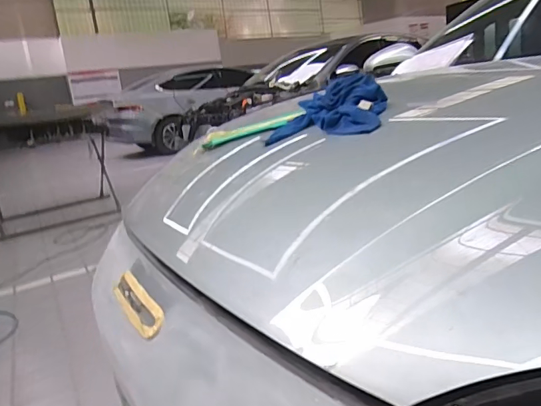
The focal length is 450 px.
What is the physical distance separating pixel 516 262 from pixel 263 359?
1.185 m

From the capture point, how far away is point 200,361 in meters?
0.523

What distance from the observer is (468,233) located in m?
1.500

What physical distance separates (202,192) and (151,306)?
0.975 meters

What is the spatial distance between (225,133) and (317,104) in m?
0.265

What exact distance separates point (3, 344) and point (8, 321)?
26.9 cm

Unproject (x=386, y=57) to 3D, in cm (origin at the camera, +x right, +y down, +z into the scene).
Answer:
(55.4, -69.2, 215.4)

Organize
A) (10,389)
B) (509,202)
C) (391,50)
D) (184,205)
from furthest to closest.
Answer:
(391,50) → (10,389) → (184,205) → (509,202)

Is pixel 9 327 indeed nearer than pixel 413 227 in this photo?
No

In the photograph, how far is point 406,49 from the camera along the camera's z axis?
2.129 meters

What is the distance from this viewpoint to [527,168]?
1.343m

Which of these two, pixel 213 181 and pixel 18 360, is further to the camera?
pixel 18 360

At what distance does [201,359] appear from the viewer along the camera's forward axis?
20.66 inches

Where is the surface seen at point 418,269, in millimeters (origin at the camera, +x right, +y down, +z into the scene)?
(520, 232, 1586)

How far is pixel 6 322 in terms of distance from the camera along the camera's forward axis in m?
2.329

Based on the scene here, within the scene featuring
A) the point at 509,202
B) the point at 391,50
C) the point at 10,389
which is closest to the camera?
the point at 509,202

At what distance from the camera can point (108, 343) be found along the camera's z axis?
721mm

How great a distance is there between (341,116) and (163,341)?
477 millimetres

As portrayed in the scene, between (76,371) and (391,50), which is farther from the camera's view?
(391,50)

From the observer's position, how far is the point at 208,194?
1.634 meters

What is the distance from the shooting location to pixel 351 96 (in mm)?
832

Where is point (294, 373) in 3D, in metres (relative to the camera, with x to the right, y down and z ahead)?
(0.023, 0.165, 0.437)

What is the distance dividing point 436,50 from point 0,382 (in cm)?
215.4
